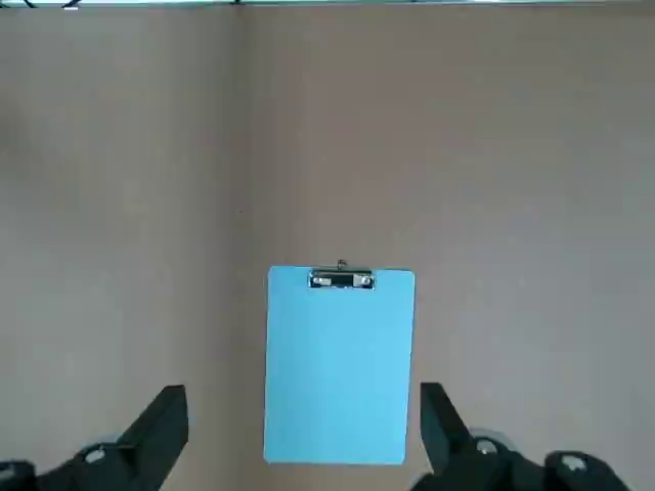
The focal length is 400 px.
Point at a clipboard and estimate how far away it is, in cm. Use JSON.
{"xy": [340, 326], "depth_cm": 60.7}
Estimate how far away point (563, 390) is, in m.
0.617
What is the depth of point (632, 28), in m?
0.585
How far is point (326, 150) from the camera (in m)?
0.589
